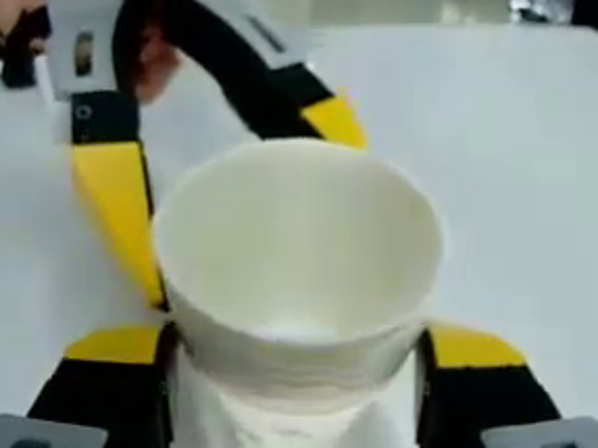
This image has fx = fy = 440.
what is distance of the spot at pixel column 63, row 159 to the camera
about 0.309 m
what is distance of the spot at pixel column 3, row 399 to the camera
about 0.165 m
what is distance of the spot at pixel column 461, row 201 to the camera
about 0.306 m
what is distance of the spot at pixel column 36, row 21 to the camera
about 0.150 m
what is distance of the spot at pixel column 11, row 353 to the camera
about 0.184 m
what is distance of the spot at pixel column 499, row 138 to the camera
about 0.378 m
